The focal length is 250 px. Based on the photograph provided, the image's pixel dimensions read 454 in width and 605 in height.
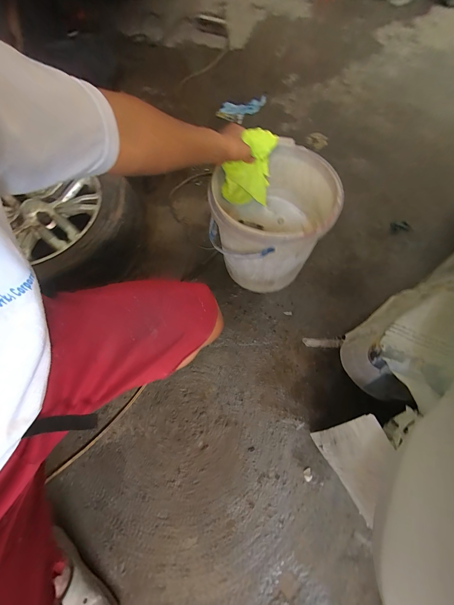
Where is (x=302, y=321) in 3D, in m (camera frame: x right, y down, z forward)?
(0.235, 0.058, 0.776)

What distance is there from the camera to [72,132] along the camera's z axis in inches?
10.22

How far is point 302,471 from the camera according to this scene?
0.627 metres

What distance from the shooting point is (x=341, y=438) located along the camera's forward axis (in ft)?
1.564

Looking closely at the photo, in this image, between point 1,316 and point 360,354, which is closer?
point 1,316

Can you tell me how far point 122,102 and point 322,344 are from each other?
0.704m

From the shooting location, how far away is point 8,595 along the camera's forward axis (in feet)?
0.876

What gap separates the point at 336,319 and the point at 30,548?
78.8 cm

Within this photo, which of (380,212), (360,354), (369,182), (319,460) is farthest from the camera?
(369,182)

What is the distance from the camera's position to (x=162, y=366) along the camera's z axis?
42.8 cm

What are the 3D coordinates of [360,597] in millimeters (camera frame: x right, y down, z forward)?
(288, 636, 541)

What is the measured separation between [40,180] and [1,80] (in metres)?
0.080

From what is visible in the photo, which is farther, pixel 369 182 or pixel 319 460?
pixel 369 182

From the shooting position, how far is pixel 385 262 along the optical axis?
0.839 meters

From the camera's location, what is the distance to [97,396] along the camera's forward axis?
40.0 cm

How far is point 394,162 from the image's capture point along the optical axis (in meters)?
1.036

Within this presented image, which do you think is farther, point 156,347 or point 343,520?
point 343,520

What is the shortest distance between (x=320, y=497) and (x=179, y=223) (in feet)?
3.010

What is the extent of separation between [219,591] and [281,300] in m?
0.710

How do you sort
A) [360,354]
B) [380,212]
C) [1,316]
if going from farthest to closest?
[380,212] → [360,354] → [1,316]

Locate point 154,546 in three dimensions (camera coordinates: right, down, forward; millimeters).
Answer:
(-168, 567, 583)

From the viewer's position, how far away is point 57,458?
0.639 metres

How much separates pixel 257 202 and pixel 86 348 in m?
0.588
